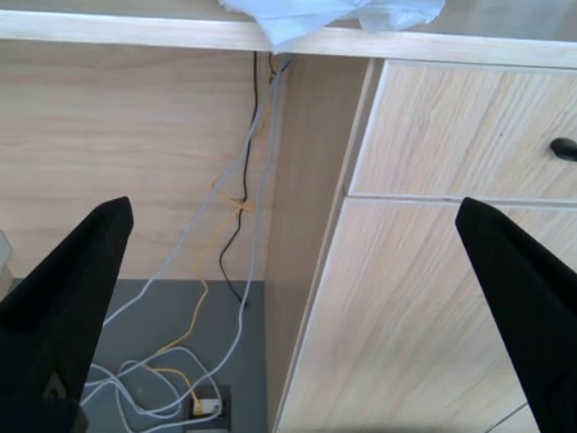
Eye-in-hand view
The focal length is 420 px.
Next: the light wooden cupboard at (434, 310) or point (372, 114), which is closer to the camera? -> Point (372, 114)
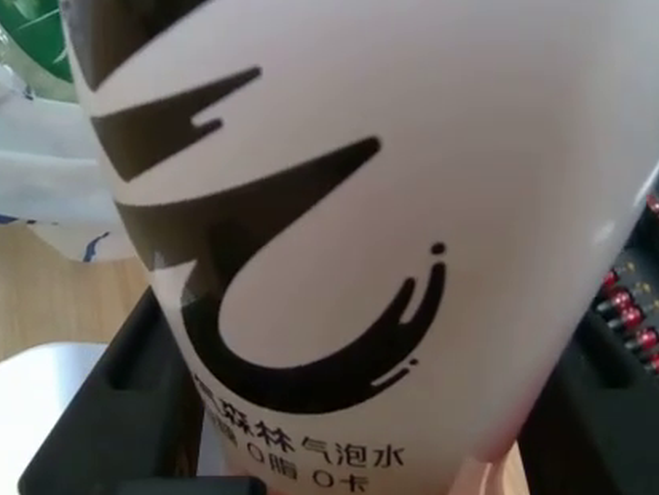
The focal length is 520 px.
Next: point (300, 152) or point (482, 403), which is closer to the camera? -> Point (300, 152)
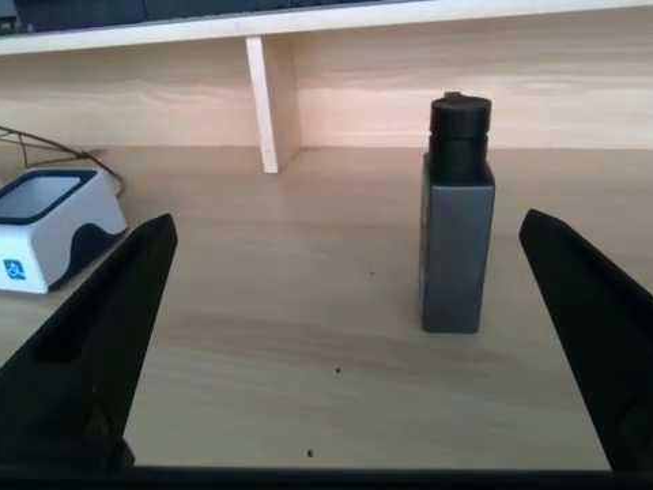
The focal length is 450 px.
Next: the bottle at (455, 223) or point (340, 335), which is closer to the camera? -> The bottle at (455, 223)
